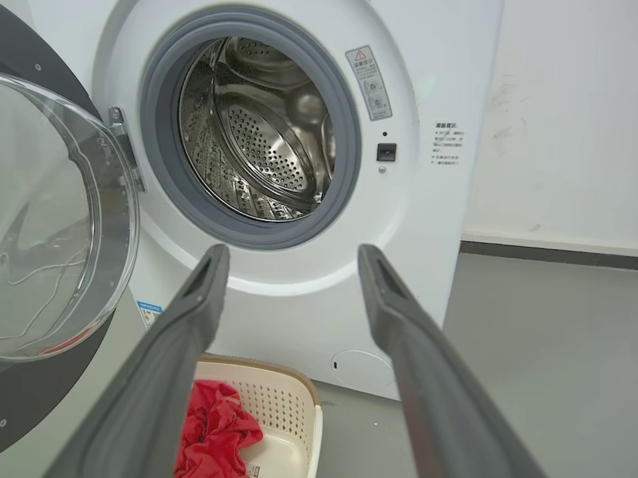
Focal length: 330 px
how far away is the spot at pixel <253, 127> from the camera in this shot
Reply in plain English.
The camera is 805 mm from the spot at pixel <253, 127>.
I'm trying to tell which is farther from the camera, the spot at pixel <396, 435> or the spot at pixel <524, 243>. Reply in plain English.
That's the spot at pixel <524, 243>.
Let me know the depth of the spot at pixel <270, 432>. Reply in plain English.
Maybe 570 mm.
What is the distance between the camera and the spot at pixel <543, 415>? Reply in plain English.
I'd say 618 mm.
